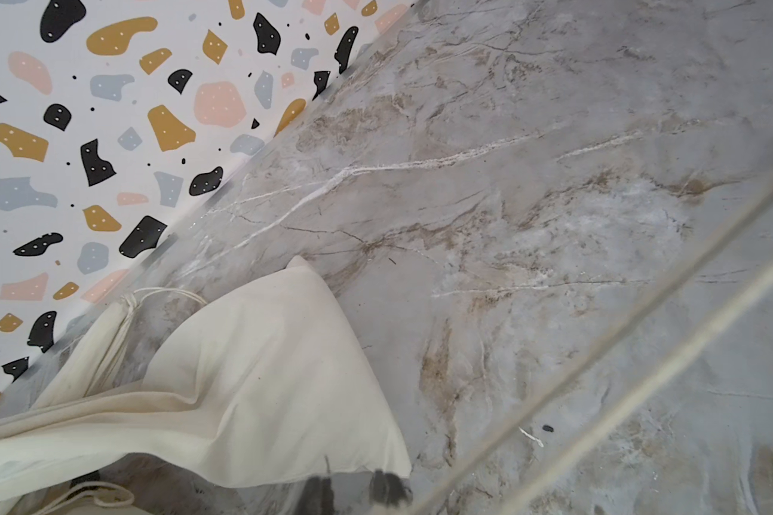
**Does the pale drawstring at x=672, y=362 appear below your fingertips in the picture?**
no

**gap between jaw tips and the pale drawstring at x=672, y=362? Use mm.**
~257 mm

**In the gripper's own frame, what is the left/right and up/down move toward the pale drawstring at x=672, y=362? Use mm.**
202 mm to the right, 75 mm down

